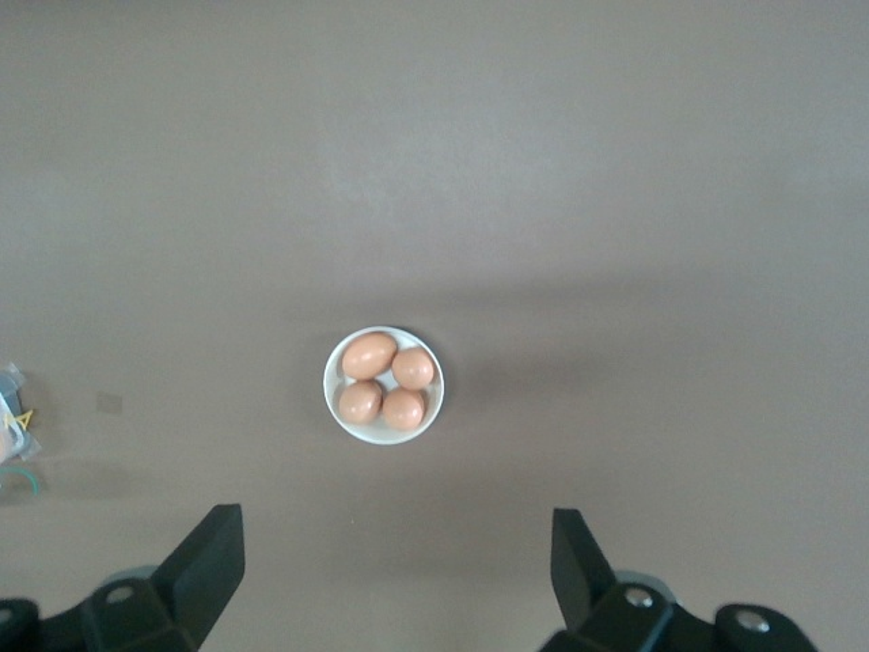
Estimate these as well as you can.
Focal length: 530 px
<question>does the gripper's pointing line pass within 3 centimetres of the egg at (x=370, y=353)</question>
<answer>no</answer>
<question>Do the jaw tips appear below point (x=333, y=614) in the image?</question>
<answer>no</answer>
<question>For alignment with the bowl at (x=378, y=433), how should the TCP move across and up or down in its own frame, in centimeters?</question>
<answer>left 4.6 centimetres, down 8.9 centimetres</answer>
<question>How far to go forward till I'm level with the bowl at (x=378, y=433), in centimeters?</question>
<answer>35.9 centimetres</answer>
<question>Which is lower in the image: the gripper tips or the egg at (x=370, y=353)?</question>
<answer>the gripper tips</answer>
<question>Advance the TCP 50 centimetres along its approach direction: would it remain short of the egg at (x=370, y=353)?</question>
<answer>no</answer>
